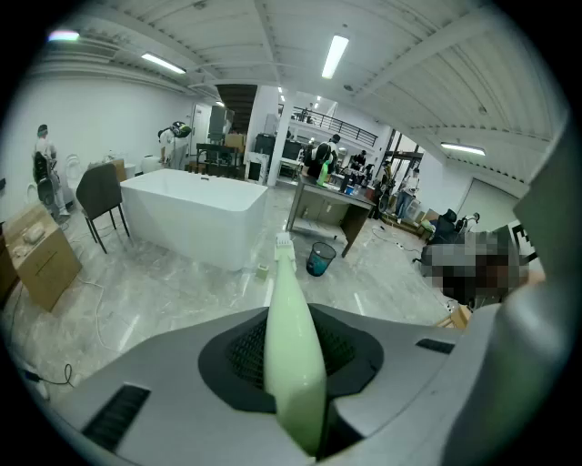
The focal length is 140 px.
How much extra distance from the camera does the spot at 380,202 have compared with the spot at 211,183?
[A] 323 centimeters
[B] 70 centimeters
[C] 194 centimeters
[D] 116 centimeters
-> [C]
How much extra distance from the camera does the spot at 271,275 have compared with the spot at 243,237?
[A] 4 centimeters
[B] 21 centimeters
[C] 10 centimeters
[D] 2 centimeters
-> [B]
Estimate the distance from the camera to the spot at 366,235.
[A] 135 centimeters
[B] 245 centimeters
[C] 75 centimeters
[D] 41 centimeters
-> [B]
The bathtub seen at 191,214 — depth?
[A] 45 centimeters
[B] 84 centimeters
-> [B]
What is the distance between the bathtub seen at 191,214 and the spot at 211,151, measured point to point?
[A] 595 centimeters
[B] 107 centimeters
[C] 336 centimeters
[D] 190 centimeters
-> [C]
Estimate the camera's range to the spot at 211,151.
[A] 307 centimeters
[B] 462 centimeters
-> [A]
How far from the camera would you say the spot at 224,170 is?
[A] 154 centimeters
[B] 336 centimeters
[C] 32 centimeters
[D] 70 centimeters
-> [B]
